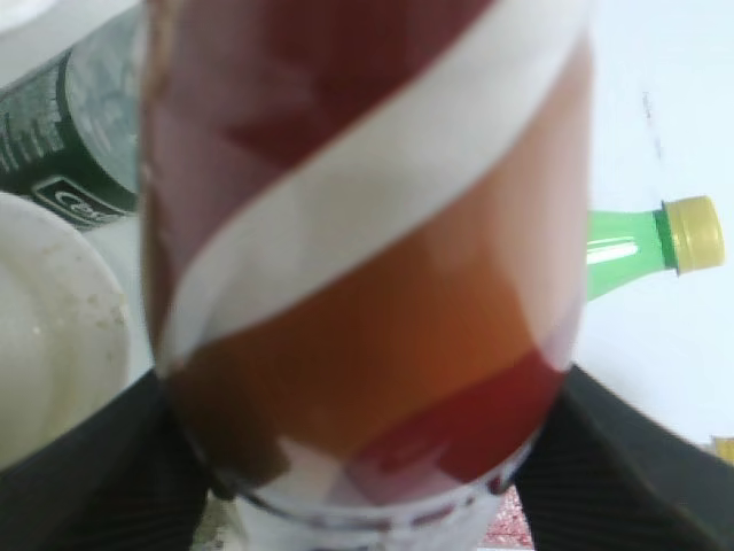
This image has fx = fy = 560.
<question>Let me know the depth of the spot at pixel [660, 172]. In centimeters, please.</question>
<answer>36.1 centimeters</answer>
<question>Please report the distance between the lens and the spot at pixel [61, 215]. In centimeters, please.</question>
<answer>18.5 centimeters</answer>
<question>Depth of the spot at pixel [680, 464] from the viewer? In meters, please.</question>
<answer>0.070 meters</answer>
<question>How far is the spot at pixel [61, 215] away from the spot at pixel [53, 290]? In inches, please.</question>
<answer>1.6 inches</answer>
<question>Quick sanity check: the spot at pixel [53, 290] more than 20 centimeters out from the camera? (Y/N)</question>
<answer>N</answer>
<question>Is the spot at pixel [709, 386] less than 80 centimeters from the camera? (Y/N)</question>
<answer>Y</answer>
